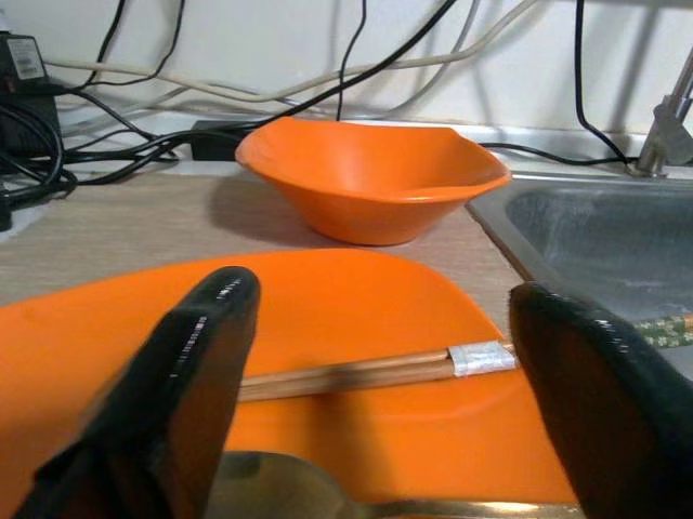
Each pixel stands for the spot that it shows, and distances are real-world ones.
What's the straight distance from pixel [284, 390] over to pixel [261, 48]? No need to be exact.
Approximately 16 inches.
Which of pixel [639, 372] and pixel [63, 407] is at the front, depth-wise?
Pixel [639, 372].
Need to know the nearer one: pixel [630, 381] or pixel [261, 48].
Pixel [630, 381].
Depth comparison between pixel [284, 390] and pixel [666, 147]: which is farther?
Pixel [666, 147].
